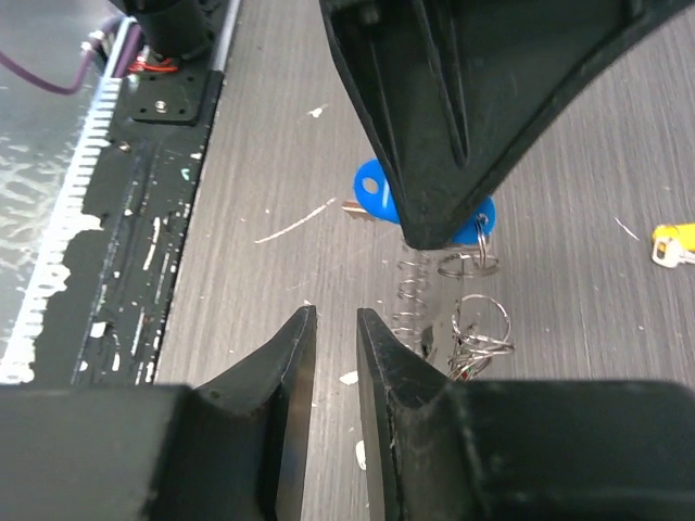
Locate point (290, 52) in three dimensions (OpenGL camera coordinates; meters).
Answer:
(-0.053, 0.222, -0.443)

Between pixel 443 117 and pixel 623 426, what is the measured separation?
0.09 metres

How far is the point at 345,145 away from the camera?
398 mm

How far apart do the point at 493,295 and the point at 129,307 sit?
30.1 centimetres

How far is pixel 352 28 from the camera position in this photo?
10.3 centimetres

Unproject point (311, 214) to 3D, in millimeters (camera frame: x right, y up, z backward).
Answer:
(-27, 45, -376)

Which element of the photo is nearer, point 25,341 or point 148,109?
point 25,341

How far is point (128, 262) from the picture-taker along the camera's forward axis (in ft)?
1.22

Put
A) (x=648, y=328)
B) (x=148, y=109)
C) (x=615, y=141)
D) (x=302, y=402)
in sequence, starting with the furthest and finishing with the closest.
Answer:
1. (x=148, y=109)
2. (x=615, y=141)
3. (x=648, y=328)
4. (x=302, y=402)

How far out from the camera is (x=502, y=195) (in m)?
0.37

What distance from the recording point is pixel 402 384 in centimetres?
8.1

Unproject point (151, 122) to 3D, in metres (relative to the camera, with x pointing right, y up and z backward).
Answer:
(-0.187, 0.141, -0.417)

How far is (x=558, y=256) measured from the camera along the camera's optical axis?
34.9cm

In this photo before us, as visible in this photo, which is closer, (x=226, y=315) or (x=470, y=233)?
(x=470, y=233)

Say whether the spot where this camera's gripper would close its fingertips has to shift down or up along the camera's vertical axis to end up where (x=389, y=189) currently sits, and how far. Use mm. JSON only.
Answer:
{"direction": "up", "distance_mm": 41}

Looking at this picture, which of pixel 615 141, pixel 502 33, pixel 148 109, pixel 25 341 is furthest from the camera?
pixel 148 109

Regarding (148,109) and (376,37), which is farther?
(148,109)

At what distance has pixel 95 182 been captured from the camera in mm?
399

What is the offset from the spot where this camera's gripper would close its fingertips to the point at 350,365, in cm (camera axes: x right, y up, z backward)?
(0.9, -5.9, -18.1)

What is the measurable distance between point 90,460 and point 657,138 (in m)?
0.48

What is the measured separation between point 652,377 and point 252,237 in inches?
13.05

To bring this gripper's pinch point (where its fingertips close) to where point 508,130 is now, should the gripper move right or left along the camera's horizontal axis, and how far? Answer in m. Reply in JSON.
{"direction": "right", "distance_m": 0.044}

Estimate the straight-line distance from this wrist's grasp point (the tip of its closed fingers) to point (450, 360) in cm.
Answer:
20.4

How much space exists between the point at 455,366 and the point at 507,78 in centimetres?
26.0

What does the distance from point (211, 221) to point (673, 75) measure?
1.493 feet

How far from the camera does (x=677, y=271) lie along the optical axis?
0.34m

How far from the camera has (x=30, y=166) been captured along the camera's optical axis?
410 millimetres
